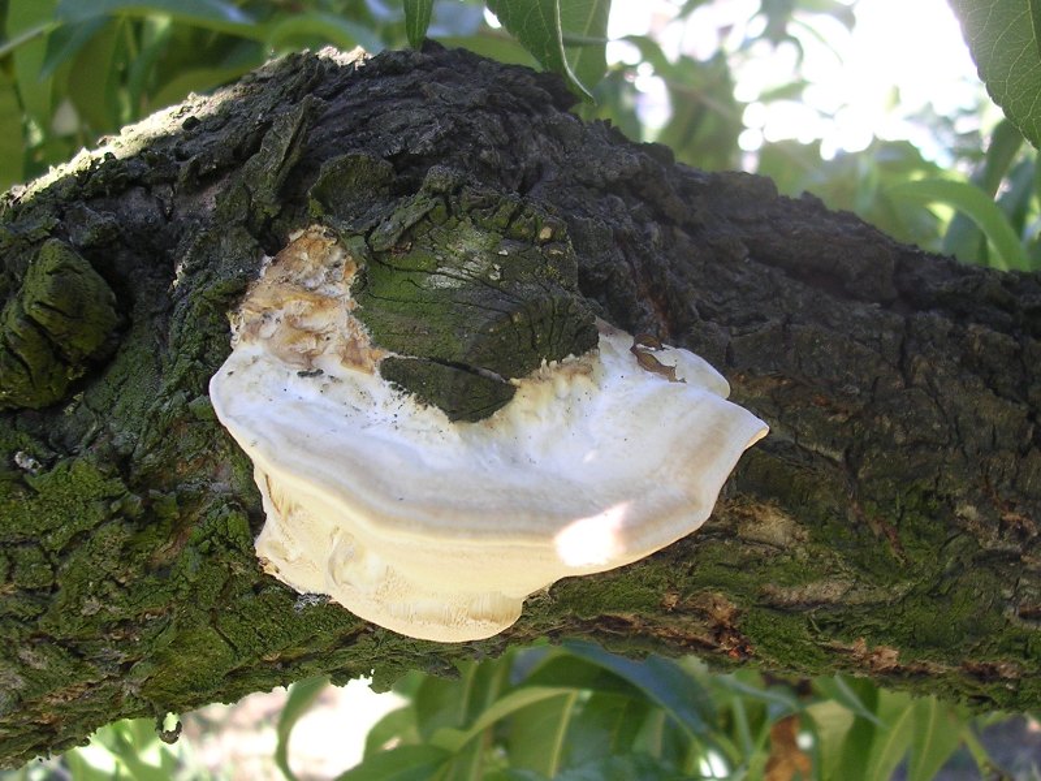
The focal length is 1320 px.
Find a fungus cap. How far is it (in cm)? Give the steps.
Location: (448, 479)
Edge pixels: (221, 421), (717, 495)
Size in the image = sqrt((717 - 221)^2 + (495 - 421)^2) = 501 px
Physical size: about 8.9 cm
Distance = focal length * physical size / size in the image = 1320 * 8.9 / 501 = 23.4 cm
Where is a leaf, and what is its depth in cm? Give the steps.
Location: (659, 685)
Edge pixels: (569, 642), (715, 717)
Size in the image = sqrt((715 - 569)^2 + (717 - 642)^2) = 164 px
Physical size: about 5.3 cm
Distance = focal length * physical size / size in the image = 1320 * 5.3 / 164 = 42.7 cm
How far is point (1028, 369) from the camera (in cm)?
30.0
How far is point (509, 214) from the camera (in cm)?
24.0
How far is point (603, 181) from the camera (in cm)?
27.9
